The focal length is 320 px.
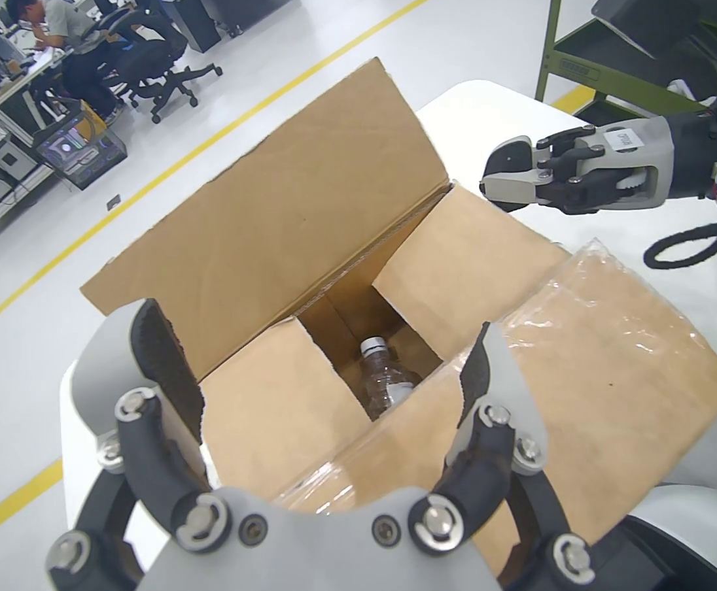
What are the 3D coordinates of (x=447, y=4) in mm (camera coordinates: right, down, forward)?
(588, -1914, 2084)

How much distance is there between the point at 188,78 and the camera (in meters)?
2.340

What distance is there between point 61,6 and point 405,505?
3.807m

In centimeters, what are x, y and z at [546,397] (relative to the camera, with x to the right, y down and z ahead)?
(11.6, 6.3, 19.9)

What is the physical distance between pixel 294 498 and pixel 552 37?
3.713ft

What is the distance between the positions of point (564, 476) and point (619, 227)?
37.4 cm

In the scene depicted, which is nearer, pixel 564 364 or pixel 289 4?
pixel 564 364

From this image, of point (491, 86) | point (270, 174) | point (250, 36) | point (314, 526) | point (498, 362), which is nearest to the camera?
point (314, 526)

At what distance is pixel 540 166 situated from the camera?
0.257 metres

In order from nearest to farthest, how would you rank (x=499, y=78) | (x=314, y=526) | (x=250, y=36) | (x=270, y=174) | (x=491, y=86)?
(x=314, y=526)
(x=270, y=174)
(x=491, y=86)
(x=499, y=78)
(x=250, y=36)

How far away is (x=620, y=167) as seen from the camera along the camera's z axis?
22.0 cm

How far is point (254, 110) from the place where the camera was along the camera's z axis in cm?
201.8

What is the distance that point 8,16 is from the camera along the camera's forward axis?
1.917m

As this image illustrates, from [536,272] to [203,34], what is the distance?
380.1cm

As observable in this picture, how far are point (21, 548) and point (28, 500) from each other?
18.4cm

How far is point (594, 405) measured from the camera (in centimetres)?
19.0

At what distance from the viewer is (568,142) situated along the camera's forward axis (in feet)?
0.871

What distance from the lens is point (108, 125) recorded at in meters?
2.559

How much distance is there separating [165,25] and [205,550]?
10.266ft

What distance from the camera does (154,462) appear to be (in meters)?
0.061

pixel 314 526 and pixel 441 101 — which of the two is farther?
pixel 441 101

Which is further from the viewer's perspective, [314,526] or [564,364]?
[564,364]

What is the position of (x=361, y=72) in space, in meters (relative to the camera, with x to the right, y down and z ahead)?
(0.003, -0.198, 0.281)
